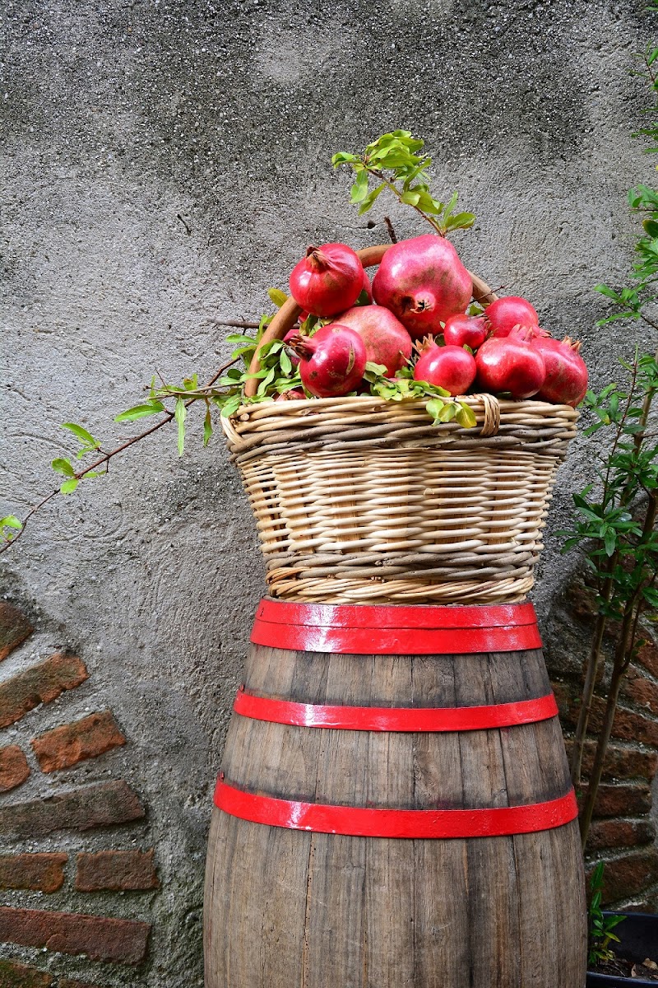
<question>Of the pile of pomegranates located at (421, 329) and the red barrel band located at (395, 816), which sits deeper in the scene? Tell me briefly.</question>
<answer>That's the pile of pomegranates.</answer>
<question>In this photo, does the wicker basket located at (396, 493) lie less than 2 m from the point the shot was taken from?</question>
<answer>yes</answer>
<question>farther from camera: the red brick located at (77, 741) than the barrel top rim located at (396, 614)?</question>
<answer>yes</answer>
